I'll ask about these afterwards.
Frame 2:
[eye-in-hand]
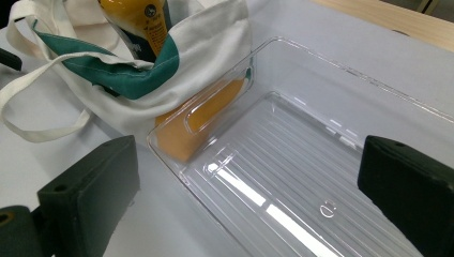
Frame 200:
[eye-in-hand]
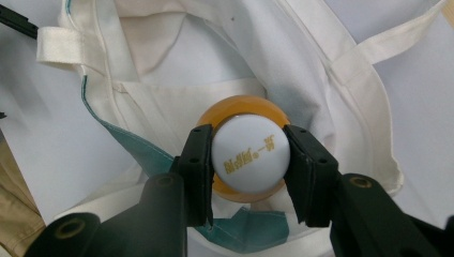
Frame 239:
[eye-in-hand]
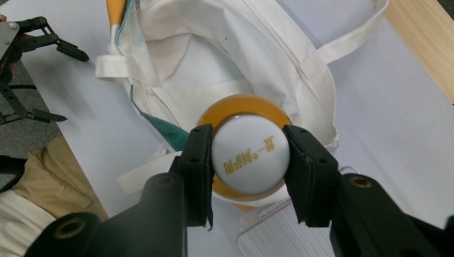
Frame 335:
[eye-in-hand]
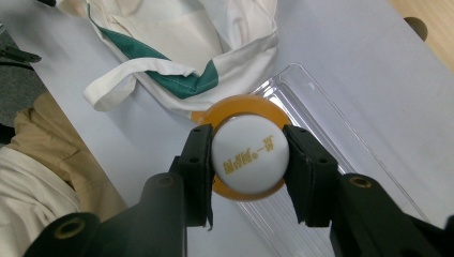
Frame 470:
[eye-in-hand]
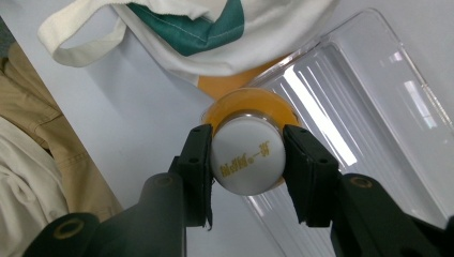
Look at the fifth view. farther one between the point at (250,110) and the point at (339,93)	The point at (339,93)
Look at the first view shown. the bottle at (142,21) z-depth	20.3 cm
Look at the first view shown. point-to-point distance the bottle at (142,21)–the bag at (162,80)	5.6 cm
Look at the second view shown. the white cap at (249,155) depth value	8.8 cm
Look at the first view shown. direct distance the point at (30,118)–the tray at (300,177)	34.4 cm
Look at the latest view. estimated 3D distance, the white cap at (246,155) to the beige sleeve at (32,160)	40.5 cm
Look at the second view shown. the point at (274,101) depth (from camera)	18.2 cm
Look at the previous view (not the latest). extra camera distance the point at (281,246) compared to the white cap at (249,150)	25.1 cm
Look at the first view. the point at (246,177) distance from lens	22.7 cm
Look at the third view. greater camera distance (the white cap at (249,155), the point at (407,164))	The point at (407,164)
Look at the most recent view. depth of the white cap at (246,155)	8.8 cm
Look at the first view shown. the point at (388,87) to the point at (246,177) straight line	19.5 cm
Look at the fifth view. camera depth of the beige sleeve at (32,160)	35.2 cm
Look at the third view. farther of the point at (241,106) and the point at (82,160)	The point at (82,160)
